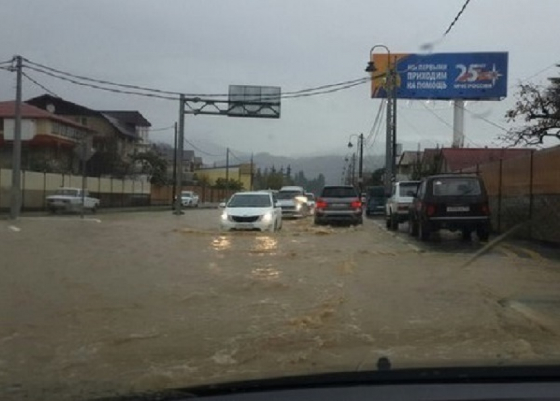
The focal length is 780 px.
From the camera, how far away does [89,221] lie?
29.7 m

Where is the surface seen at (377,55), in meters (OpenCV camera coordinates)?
(7.52, -11.12, 59.75)

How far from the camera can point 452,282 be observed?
38.5 ft

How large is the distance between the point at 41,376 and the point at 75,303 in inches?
148

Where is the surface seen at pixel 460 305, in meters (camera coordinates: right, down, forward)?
(2.25, 1.30, 9.67)

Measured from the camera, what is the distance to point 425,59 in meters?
58.4

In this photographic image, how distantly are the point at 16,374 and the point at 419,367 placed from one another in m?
4.36

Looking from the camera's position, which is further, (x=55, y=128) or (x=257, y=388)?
(x=55, y=128)

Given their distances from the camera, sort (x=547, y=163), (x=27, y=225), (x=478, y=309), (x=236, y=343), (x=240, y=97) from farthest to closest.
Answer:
1. (x=240, y=97)
2. (x=27, y=225)
3. (x=547, y=163)
4. (x=478, y=309)
5. (x=236, y=343)

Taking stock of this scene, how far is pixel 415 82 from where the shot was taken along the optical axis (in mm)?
58750

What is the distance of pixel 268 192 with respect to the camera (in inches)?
1038

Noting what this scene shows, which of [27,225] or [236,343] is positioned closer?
[236,343]

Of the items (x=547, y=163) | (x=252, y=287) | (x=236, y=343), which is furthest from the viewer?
(x=547, y=163)

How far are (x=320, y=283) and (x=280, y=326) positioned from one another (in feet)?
11.3

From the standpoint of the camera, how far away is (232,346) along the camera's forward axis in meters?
7.33

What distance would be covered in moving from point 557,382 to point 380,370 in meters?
0.58

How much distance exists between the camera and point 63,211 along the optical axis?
3919 cm

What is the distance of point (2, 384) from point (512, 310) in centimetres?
595

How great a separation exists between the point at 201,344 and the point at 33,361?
153cm

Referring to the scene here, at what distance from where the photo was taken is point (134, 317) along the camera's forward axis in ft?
28.8

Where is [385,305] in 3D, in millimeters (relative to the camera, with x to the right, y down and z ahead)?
(1306, 1298, 9656)

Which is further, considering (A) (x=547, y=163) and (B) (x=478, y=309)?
(A) (x=547, y=163)

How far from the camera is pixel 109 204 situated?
53.2 metres
